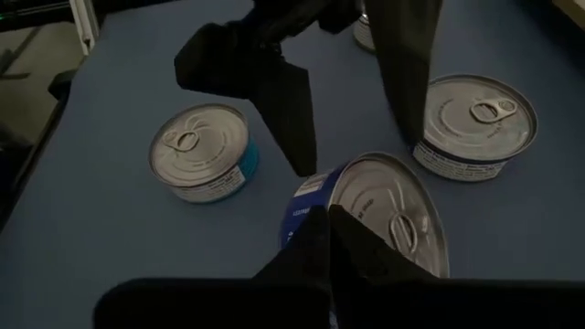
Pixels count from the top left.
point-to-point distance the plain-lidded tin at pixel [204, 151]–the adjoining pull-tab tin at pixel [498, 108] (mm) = 226
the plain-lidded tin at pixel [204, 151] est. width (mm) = 79
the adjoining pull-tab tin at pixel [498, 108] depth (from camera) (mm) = 218
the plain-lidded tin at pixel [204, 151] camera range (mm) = 237
